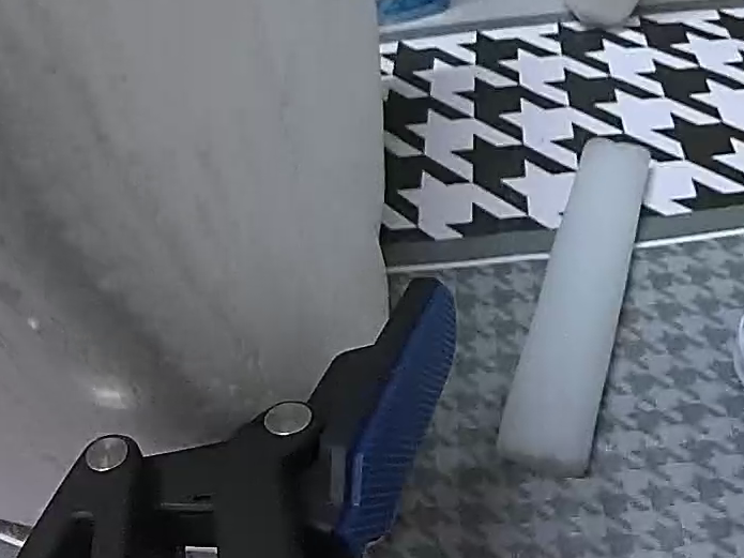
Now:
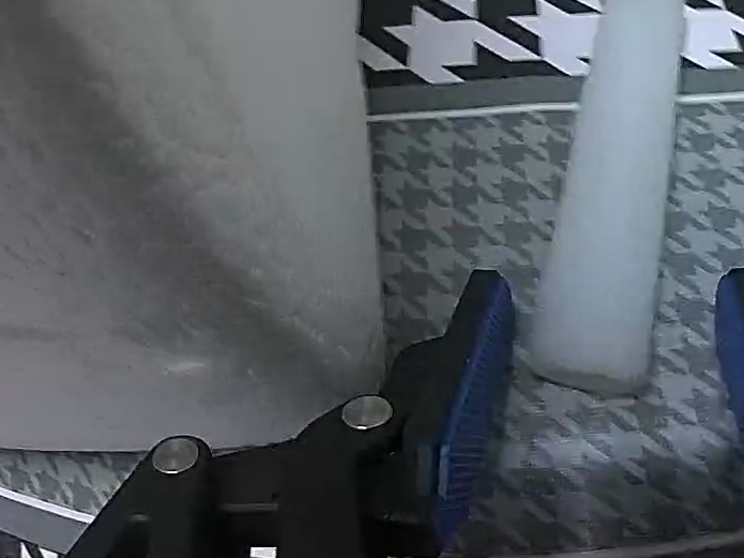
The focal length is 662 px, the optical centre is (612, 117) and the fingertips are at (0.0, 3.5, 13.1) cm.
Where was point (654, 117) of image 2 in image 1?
[612, 256]
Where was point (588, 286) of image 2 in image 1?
[549, 394]
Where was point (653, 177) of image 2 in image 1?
[608, 305]
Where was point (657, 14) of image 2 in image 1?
[623, 167]
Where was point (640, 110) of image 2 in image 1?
[600, 251]
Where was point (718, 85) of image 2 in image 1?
[676, 229]
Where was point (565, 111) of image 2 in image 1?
[545, 260]
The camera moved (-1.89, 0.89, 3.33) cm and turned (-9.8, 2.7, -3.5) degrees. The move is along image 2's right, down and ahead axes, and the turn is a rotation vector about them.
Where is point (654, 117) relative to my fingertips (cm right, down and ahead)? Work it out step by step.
Match in image 1: (612, 256)
Lens distortion: small
With the camera's turn undone = (612, 256) rotated by (9.8, -2.7, 3.5) degrees = (576, 140)
Parallax in x = 576 - 654 = -78 px
Pixels from centre = 576 - 612 = -36 px
Depth = (focal length * move right - pixels from centre * move ahead) / parallax = (662 * (-1.89) - (-36) * 3.33) / (-78) = (-1251.18 - (-119.88)) / (-78) = -1131.3 / (-78) = 14.5 cm
Right of the camera = (x - centre x) * depth / focal length = (654 - 612) * 14.5 / 662 = 0.9 cm
Down from the camera = (y - centre y) * depth / focal length = (117 - 117) * 14.5 / 662 = 0.0 cm
Offset = (right, down, depth) - fingertips = (0.9, 0.0, 14.5) - (0.0, 3.5, 13.1) = (0.9, -3.5, 1.4) cm
Would the fingertips close on that exact spot? no
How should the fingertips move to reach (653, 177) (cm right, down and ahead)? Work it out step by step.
Match in image 1: (608, 305)
Lens distortion: small
With the camera's turn undone = (608, 305) rotated by (9.8, -2.7, 3.5) degrees = (570, 186)
Parallax in x = 570 - 653 = -83 px
Pixels from centre = 570 - 612 = -42 px
Depth = (focal length * move right - pixels from centre * move ahead) / parallax = (662 * (-1.89) - (-42) * 3.33) / (-83) = (-1251.18 - (-139.86)) / (-83) = -1111.32 / (-83) = 13.4 cm
Right of the camera = (x - centre x) * depth / focal length = (653 - 612) * 13.4 / 662 = 0.8 cm
Down from the camera = (y - centre y) * depth / focal length = (177 - 117) * 13.4 / 662 = 1.2 cm
Offset = (right, down, depth) - fingertips = (0.8, 1.2, 13.4) - (0.0, 3.5, 13.1) = (0.8, -2.3, 0.3) cm
Would the fingertips close on that exact spot? no
